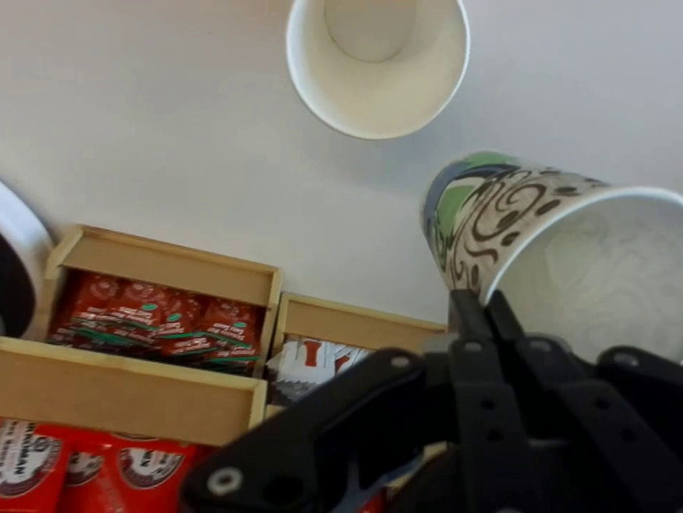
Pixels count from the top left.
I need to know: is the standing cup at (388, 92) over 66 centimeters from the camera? nope
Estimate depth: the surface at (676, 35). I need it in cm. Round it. Maybe 35 centimeters.
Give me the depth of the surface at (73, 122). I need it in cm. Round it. Roughly 39 centimeters.
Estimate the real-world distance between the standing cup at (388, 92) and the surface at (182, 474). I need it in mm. Just about 261 millimeters.
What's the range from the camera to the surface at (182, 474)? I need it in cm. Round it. The surface at (182, 474) sits about 32 centimeters away.
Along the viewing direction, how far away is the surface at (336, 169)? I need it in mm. It's about 410 millimeters away.
